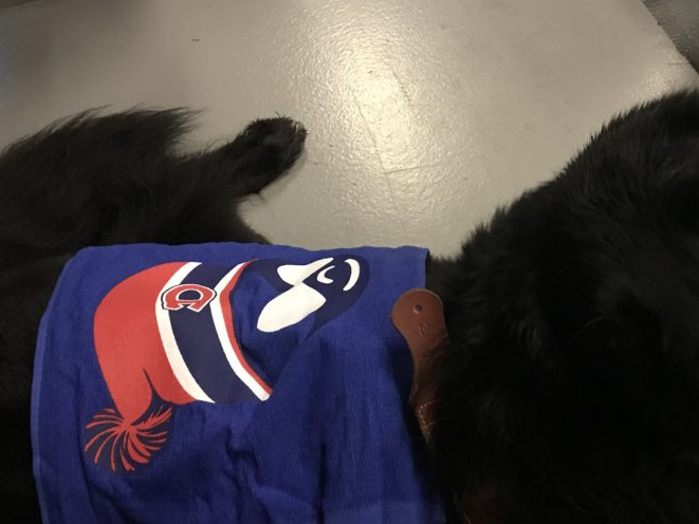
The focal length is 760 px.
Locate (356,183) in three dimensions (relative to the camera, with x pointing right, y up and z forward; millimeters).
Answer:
(18, 176, 1700)

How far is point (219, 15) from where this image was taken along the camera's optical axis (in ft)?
6.39

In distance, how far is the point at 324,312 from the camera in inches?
37.4

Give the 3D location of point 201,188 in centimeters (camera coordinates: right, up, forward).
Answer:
(-27, 14, 144)

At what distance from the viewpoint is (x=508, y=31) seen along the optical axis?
6.12 feet

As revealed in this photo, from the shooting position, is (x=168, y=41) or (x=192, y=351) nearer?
(x=192, y=351)

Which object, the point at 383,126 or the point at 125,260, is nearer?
the point at 125,260

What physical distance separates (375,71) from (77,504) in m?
1.25

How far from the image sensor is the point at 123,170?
1.39 meters

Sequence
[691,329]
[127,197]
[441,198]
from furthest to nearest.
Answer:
1. [441,198]
2. [127,197]
3. [691,329]

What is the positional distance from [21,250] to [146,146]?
35cm

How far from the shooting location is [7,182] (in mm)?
1355

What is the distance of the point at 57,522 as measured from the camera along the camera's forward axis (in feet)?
2.99

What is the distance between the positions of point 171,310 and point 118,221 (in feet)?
1.41

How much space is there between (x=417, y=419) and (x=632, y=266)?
288mm

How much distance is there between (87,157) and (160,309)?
1.75 ft

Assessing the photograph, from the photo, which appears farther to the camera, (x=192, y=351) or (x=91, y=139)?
(x=91, y=139)

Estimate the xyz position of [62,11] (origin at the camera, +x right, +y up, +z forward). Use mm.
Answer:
(-711, 627, 1974)

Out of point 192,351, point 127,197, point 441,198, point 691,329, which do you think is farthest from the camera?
point 441,198

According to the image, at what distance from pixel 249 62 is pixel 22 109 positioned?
53 cm

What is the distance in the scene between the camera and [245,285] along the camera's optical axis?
102 cm

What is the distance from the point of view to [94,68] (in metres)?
1.88

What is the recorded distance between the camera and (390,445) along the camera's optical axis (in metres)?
0.84
